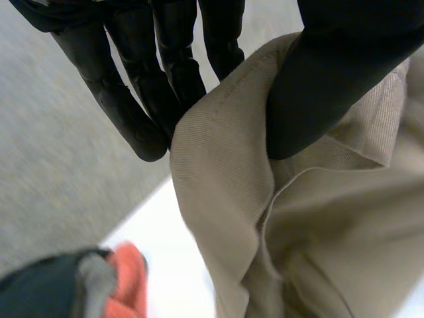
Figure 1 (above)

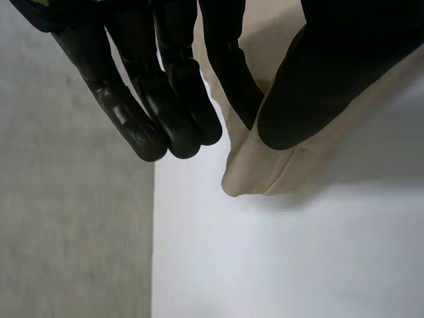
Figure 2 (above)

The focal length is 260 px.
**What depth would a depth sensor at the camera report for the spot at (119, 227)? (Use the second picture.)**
approximately 44.5 cm

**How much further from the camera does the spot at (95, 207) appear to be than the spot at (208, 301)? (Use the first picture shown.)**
approximately 30.7 cm

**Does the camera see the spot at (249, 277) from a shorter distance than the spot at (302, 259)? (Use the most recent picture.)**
no

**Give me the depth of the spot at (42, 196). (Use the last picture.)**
approximately 40.5 cm

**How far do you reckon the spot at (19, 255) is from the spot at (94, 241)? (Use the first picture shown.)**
approximately 15.1 cm

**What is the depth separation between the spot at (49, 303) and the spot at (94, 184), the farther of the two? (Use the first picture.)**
approximately 27.9 cm

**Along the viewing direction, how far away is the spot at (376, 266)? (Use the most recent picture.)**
approximately 12.8 cm

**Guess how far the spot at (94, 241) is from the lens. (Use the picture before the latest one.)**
approximately 62.7 cm

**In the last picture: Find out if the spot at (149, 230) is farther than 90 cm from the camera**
no

